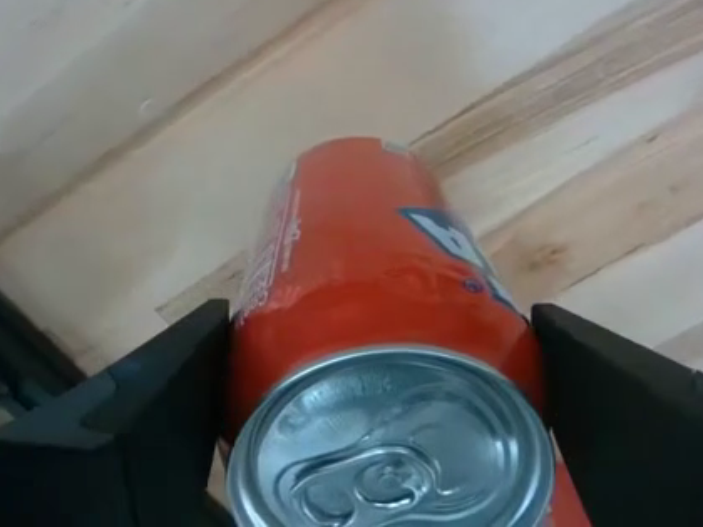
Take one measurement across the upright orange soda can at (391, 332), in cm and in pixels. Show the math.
True size ≈ 5.0 cm
Opposite edges: (231, 332), (531, 332)
Apparent size = 531 − 231 = 300 px
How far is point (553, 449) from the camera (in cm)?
8.4
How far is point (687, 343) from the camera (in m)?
0.229
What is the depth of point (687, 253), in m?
0.212
